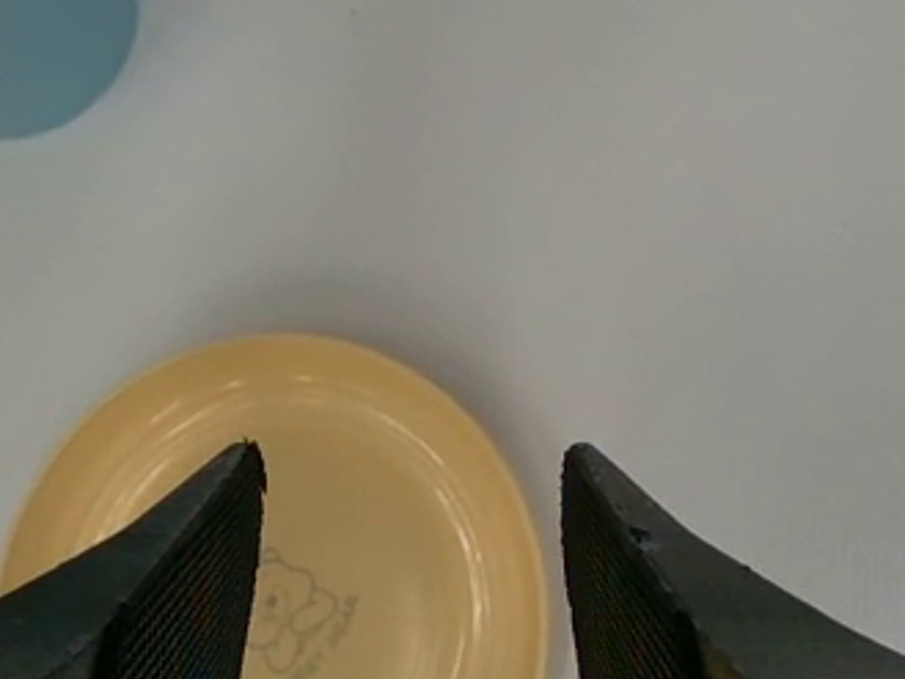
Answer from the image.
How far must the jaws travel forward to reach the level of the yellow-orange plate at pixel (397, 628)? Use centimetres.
7.7 centimetres.
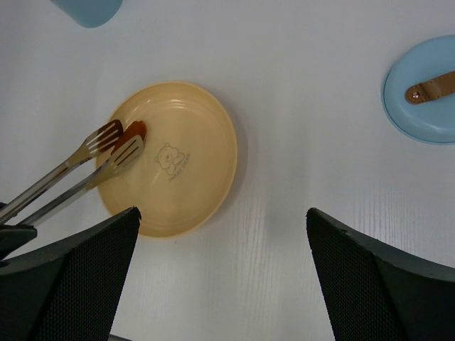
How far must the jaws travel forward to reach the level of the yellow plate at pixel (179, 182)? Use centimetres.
13.9 centimetres.
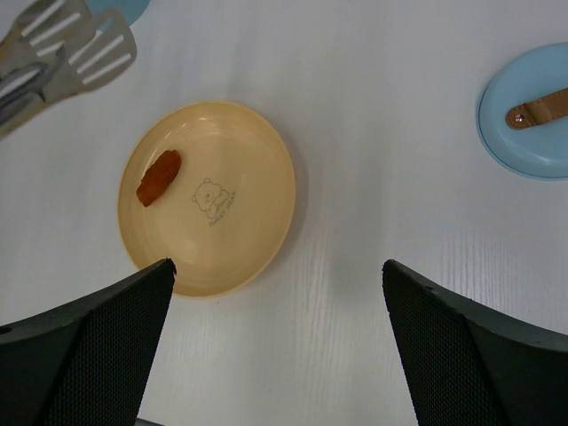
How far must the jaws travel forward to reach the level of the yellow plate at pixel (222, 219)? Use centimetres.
14.6 centimetres.
